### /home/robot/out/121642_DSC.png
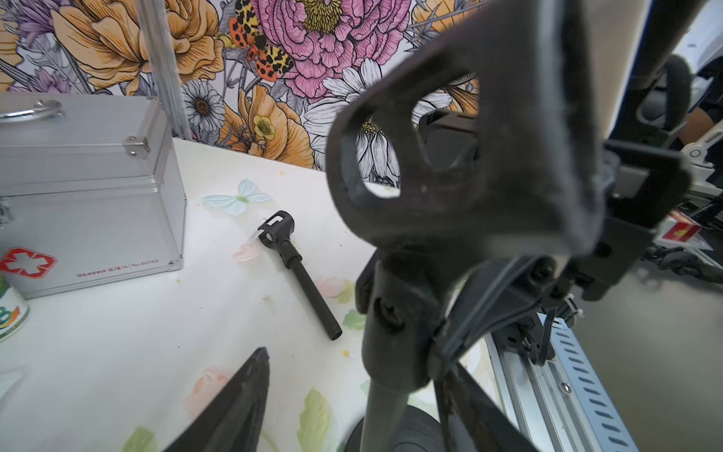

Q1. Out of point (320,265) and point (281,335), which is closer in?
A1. point (281,335)

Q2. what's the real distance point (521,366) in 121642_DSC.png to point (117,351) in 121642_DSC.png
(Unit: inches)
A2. 17.5 inches

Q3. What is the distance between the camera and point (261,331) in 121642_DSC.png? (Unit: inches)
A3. 11.4 inches

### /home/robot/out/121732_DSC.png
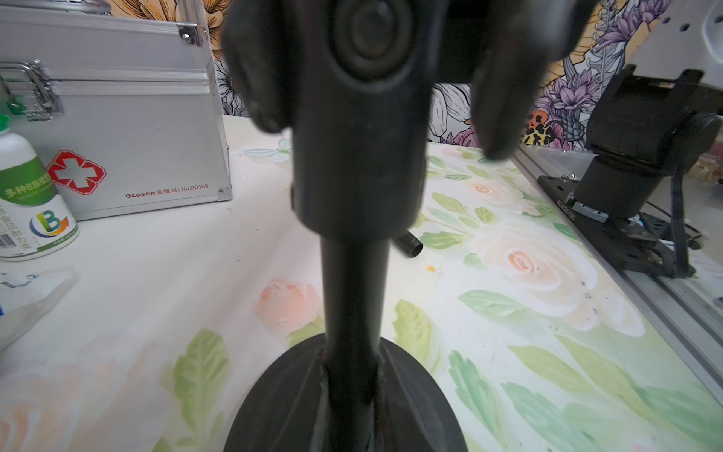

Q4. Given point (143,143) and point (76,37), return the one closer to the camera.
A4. point (76,37)

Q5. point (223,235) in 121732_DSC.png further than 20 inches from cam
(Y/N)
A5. N

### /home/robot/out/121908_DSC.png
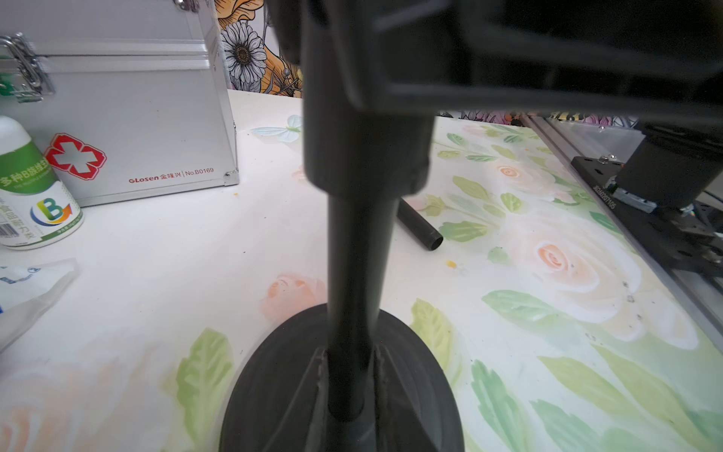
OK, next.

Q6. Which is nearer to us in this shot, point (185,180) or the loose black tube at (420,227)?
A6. the loose black tube at (420,227)

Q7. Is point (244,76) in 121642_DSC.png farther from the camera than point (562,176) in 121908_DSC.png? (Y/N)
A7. Y

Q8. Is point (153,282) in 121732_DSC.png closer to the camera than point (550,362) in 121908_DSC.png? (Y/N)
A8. N

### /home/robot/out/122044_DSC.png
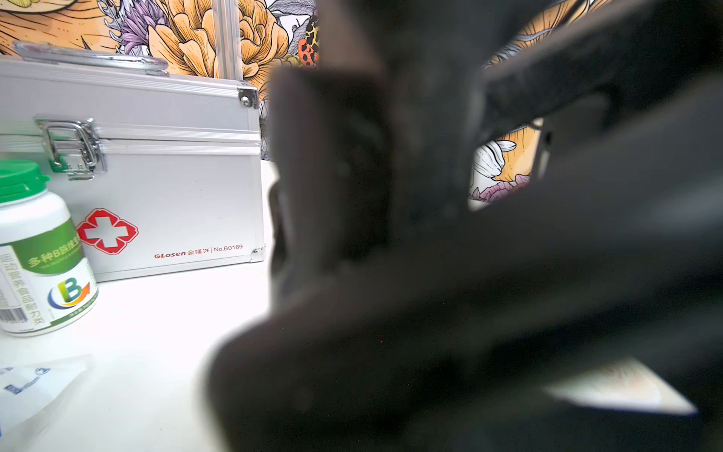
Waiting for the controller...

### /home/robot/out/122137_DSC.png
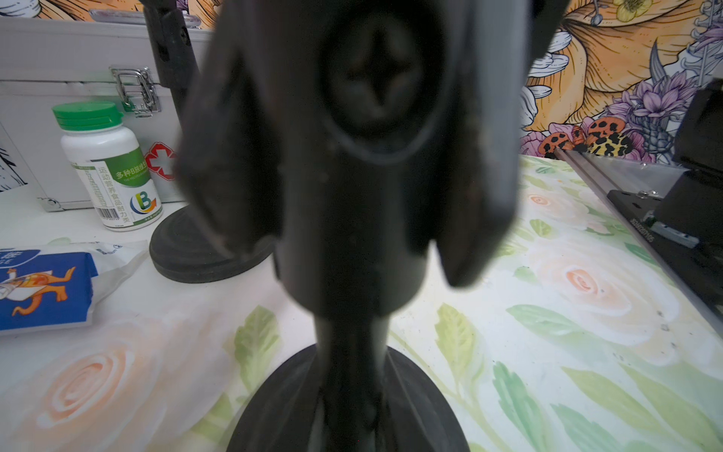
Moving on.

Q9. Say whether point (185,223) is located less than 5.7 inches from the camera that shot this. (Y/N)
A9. N

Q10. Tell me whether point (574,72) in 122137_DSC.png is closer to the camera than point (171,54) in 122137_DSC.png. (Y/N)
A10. N

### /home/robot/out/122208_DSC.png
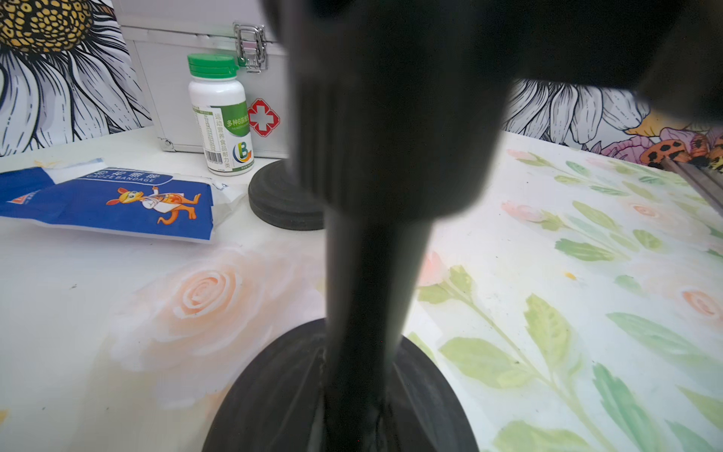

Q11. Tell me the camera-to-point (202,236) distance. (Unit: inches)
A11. 7.0 inches

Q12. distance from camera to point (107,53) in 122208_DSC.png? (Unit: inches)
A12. 13.9 inches

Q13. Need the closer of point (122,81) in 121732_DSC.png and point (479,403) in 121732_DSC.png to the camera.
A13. point (479,403) in 121732_DSC.png

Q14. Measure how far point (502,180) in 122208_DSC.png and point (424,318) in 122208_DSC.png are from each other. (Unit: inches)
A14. 10.0 inches

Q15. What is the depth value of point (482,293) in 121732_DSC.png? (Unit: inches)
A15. 8.5 inches

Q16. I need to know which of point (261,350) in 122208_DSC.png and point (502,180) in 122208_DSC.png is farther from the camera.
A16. point (502,180) in 122208_DSC.png

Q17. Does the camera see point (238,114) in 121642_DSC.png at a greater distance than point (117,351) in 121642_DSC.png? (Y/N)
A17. Y

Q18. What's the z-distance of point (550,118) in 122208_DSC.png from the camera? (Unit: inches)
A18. 20.9 inches

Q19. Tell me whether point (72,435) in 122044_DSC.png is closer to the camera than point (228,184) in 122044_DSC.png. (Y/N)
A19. Y

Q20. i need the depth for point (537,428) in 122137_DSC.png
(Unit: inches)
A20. 5.5 inches

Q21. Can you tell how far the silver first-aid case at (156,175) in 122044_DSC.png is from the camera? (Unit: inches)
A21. 8.3 inches

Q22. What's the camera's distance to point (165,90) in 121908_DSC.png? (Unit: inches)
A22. 8.7 inches

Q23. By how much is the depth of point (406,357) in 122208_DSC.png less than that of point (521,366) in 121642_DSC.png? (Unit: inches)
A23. 6.4 inches

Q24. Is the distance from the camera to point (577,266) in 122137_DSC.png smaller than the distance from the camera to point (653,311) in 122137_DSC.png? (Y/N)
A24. N

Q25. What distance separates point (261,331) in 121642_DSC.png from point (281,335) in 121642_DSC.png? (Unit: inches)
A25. 0.9 inches

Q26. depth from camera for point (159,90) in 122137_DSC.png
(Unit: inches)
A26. 9.7 inches

